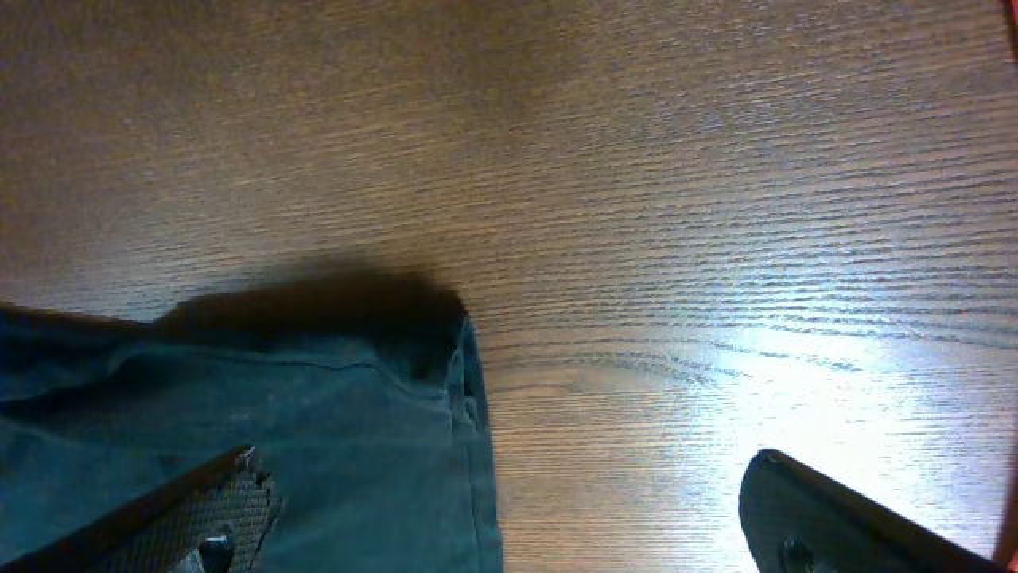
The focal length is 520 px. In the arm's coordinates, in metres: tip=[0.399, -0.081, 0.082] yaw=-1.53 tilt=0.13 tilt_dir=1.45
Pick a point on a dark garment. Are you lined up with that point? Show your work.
Dark garment: at (132, 400)
Where the gripper would land: (539, 282)
Error right in the picture: about -0.177 m
Error up in the picture: about -0.067 m
Picture right, in the arm's axes = (cos(yaw), sin(yaw)) = (cos(-1.53), sin(-1.53)) = (0.041, -0.999)
Picture up, in the arm's axes = (-sin(yaw), cos(yaw)) = (0.999, 0.041)
Move = error right * picture right + error up * picture up = -0.177 * (0.041, -0.999) + (-0.067) * (0.999, 0.041) = (-0.074, 0.174) m
Goal = tip + move = (0.399, -0.081) + (-0.074, 0.174) = (0.325, 0.093) m
Distance to move = sqrt((-0.074)^2 + 0.174^2) = 0.189 m
Lined up (within 0.02 m)? 0.189 >= 0.02, so no
